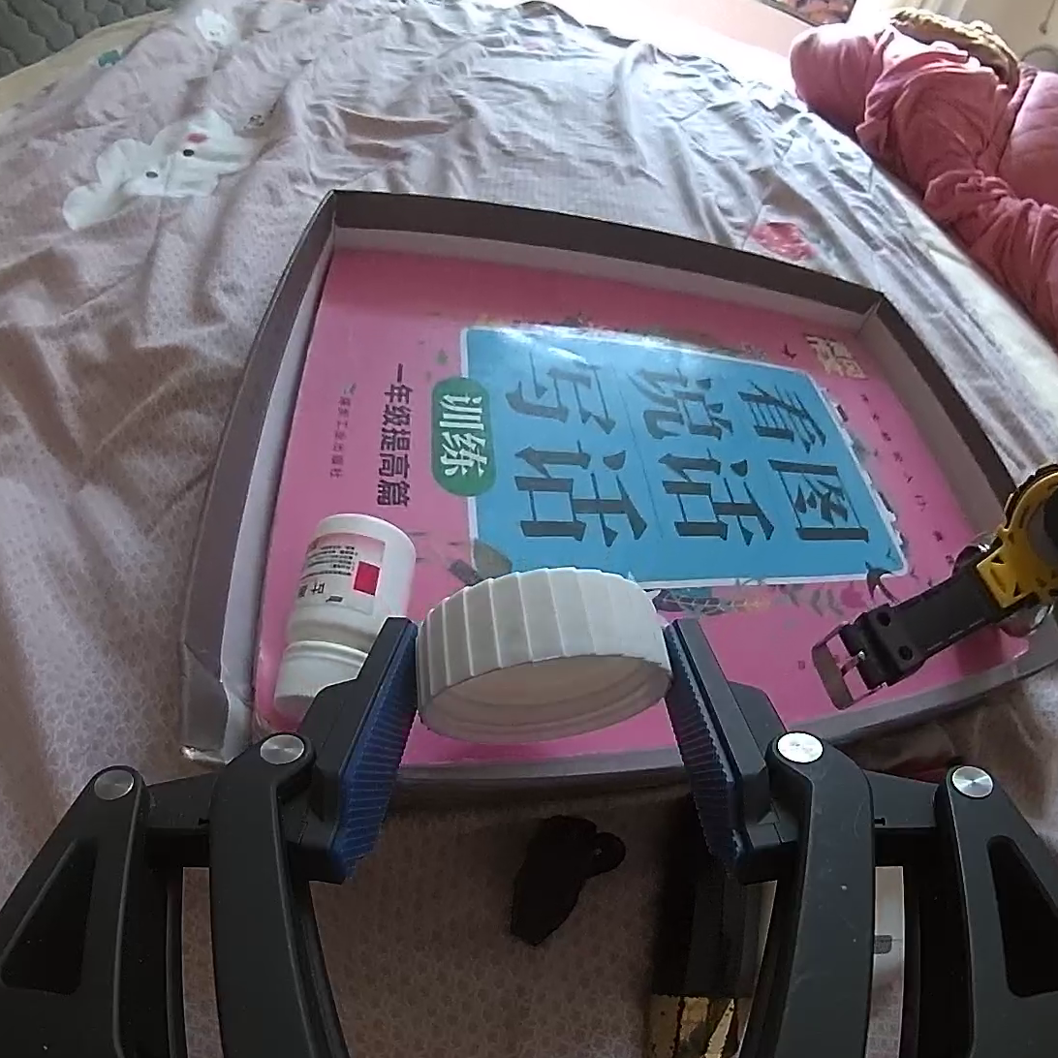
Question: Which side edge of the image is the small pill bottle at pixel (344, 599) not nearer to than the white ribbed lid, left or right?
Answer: right

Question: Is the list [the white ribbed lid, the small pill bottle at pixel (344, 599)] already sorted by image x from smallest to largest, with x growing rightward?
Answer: no

